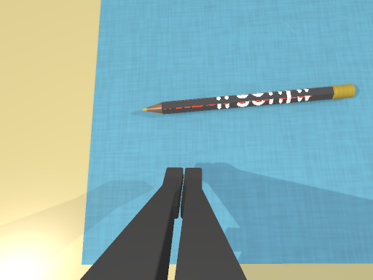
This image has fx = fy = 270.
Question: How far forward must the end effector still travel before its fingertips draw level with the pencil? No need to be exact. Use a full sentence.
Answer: The along-axis distance from the fingertips to the pencil works out to 4 centimetres.

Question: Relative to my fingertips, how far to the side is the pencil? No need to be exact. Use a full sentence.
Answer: Compared with the fingertips, the pencil sits off to the side by 4 centimetres right.

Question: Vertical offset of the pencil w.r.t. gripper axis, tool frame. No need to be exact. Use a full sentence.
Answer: In gripper coordinates, the vertical delta from the gripper's pointing axis to the pencil is 4 centimetres up.

